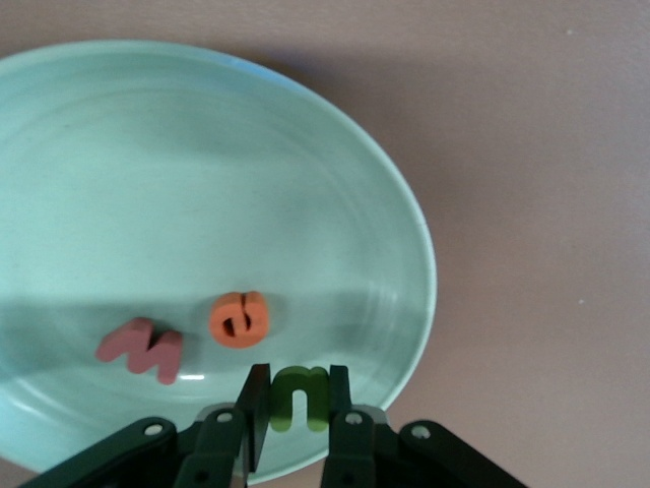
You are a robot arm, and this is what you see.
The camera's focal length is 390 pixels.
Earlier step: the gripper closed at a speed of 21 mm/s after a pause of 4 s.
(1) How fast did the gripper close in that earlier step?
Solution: 21 mm/s
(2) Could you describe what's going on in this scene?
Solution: A dark two-fingered gripper is holding a green piece shaped like a letter n at the edge of a pale green plate. A pinkish-red letter-shaped piece and an orange rounded one are lying on the plate, which sits on a plain brownish surface.
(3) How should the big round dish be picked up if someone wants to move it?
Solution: Hold it by the rim and keep it level so nothing on it slides off.
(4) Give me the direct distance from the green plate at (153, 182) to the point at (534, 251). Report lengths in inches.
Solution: 6.8 inches.
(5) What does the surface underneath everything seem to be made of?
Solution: It looks like a smooth, plain brownish material, but the exact material isn't clear from the photo.
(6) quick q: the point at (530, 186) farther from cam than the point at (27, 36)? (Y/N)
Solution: Y.
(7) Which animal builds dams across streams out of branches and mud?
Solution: Beavers build dams out of branches and mud.
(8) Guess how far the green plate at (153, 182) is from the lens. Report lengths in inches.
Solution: 5.8 inches.
